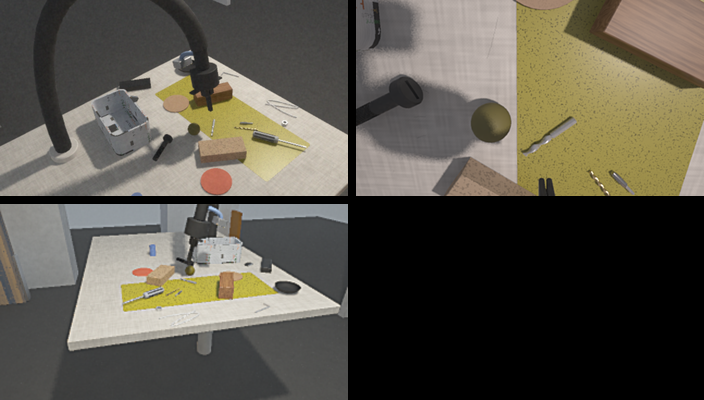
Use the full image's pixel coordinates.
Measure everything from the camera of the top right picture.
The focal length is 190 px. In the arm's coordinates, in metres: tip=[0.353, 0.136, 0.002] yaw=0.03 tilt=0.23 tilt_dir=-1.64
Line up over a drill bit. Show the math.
Drill bit: at (551, 135)
Spot straight below the gripper: (542, 133)
Error right in the picture ~ 0.011 m
Error up in the picture ~ 0.002 m
Picture right, in the arm's axes = (cos(yaw), sin(yaw)) = (cos(0.03), sin(0.03)) = (1.000, 0.030)
Picture up, in the arm's axes = (-sin(yaw), cos(yaw)) = (-0.030, 1.000)
Move = error right * picture right + error up * picture up = 0.011 * (1.000, 0.030) + 0.002 * (-0.030, 1.000) = (0.011, 0.002) m
Target = tip + move = (0.353, 0.136) + (0.011, 0.002) = (0.364, 0.138) m
Length of the move = sqrt(0.011**2 + 0.002**2) = 0.011 m
Lined up before moving (within 0.02 m)? 0.011 < 0.02, so yes
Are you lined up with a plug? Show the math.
Plug: at (621, 182)
Spot straight below the gripper: (542, 133)
Error right in the picture ~ 0.093 m
Error up in the picture ~ -0.059 m
Picture right, in the arm's axes = (cos(yaw), sin(yaw)) = (cos(0.03), sin(0.03)) = (1.000, 0.030)
Picture up, in the arm's axes = (-sin(yaw), cos(yaw)) = (-0.030, 1.000)
Move = error right * picture right + error up * picture up = 0.093 * (1.000, 0.030) + (-0.059) * (-0.030, 1.000) = (0.095, -0.056) m
Target = tip + move = (0.353, 0.136) + (0.095, -0.056) = (0.448, 0.080) m
Length of the move = sqrt(0.095**2 + (-0.056)**2) = 0.110 m
Lined up (within 0.02 m)? 0.110 >= 0.02, so no
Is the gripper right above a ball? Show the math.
Ball: at (490, 122)
Spot straight below the gripper: (542, 133)
Error right in the picture ~ -0.047 m
Error up in the picture ~ 0.031 m
Picture right, in the arm's axes = (cos(yaw), sin(yaw)) = (cos(0.03), sin(0.03)) = (1.000, 0.030)
Picture up, in the arm's axes = (-sin(yaw), cos(yaw)) = (-0.030, 1.000)
Move = error right * picture right + error up * picture up = -0.047 * (1.000, 0.030) + 0.031 * (-0.030, 1.000) = (-0.048, 0.030) m
Target = tip + move = (0.353, 0.136) + (-0.048, 0.030) = (0.305, 0.166) m
Length of the move = sqrt((-0.048)**2 + 0.030**2) = 0.057 m
Lined up (within 0.02 m)? 0.057 >= 0.02, so no
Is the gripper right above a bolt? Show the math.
Bolt: at (399, 92)
Spot straight below the gripper: (542, 133)
Error right in the picture ~ -0.130 m
Error up in the picture ~ 0.057 m
Picture right, in the arm's axes = (cos(yaw), sin(yaw)) = (cos(0.03), sin(0.03)) = (1.000, 0.030)
Picture up, in the arm's axes = (-sin(yaw), cos(yaw)) = (-0.030, 1.000)
Move = error right * picture right + error up * picture up = -0.130 * (1.000, 0.030) + 0.057 * (-0.030, 1.000) = (-0.132, 0.053) m
Target = tip + move = (0.353, 0.136) + (-0.132, 0.053) = (0.221, 0.189) m
Length of the move = sqrt((-0.132)**2 + 0.053**2) = 0.142 m
Lined up (within 0.02 m)? 0.142 >= 0.02, so no
